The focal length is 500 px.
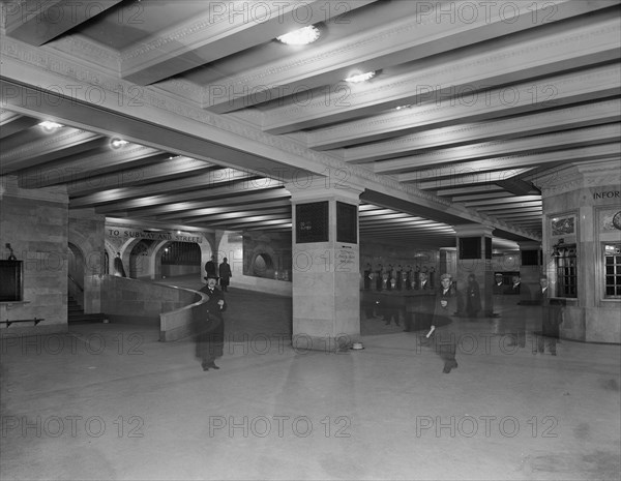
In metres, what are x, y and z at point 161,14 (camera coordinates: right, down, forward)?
(-1.66, -2.52, 5.55)

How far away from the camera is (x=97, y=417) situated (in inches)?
233

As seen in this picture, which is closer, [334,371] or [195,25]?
[195,25]

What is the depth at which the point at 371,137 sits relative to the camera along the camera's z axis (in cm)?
919

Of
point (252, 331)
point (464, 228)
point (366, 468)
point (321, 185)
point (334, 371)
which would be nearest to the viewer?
point (366, 468)

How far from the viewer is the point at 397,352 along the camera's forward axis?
10789 millimetres

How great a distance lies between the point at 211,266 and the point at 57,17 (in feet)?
73.3

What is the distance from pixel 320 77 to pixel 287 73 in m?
0.48

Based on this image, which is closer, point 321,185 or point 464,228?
point 321,185

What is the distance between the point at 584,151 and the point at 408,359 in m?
5.91

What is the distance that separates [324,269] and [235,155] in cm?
336

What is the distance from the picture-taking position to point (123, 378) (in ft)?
26.9

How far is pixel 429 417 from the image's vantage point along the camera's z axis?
587 centimetres

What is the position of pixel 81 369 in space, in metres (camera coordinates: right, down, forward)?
(-4.14, 2.34, 8.98)

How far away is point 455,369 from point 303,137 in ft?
17.2

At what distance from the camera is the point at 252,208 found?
18766 millimetres

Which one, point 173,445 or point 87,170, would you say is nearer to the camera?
point 173,445

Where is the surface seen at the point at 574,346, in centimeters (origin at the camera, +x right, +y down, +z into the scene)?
(607, 242, 1142)

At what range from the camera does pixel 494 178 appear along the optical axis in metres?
13.0

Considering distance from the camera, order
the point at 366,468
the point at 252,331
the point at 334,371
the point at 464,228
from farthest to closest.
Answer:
the point at 464,228 > the point at 252,331 > the point at 334,371 > the point at 366,468

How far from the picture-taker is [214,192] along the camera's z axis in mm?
15062

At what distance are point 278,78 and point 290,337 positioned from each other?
776 centimetres

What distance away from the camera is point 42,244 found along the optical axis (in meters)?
14.4
